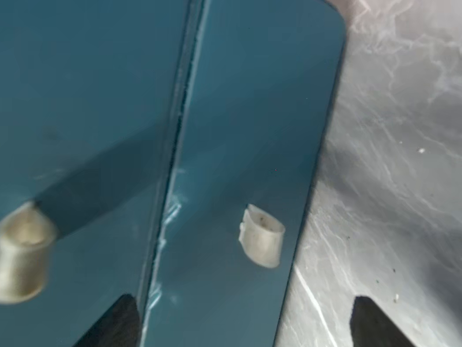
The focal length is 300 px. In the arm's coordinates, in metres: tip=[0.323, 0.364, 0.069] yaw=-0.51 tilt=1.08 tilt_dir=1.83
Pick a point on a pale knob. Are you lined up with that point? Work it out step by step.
Pale knob: pixel (261, 236)
Where the gripper would land if it went straight down: (348, 290)
Gap right in the picture ~ -0.004 m
Gap up in the picture ~ 0.022 m
Picture right, in the arm's axes = (cos(yaw), sin(yaw)) = (cos(-0.51), sin(-0.51)) = (0.873, -0.488)
Picture up, in the arm's axes = (-sin(yaw), cos(yaw)) = (0.488, 0.873)
Move = gap right * picture right + gap up * picture up = -0.004 * (0.873, -0.488) + 0.022 * (0.488, 0.873) = (0.007, 0.021) m
Target = tip + move = (0.323, 0.364) + (0.007, 0.021) = (0.330, 0.385) m
Length of the move = sqrt(0.007**2 + 0.021**2) = 0.022 m
Lined up (within 0.02 m)? 0.022 >= 0.02, so no
